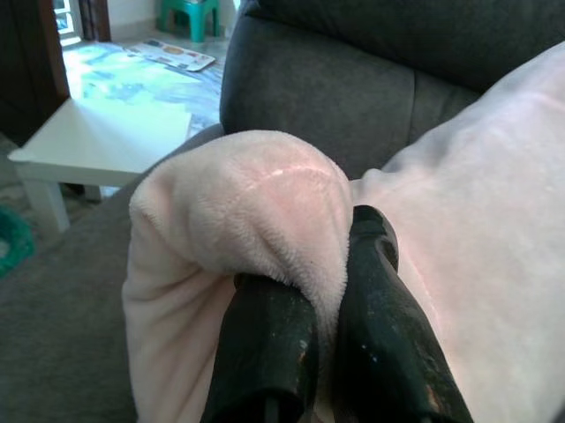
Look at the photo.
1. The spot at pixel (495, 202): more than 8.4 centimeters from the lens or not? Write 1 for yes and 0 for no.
1
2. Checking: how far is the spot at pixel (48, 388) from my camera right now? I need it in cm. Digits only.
23.7
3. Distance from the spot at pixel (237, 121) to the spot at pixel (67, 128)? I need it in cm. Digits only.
58.3
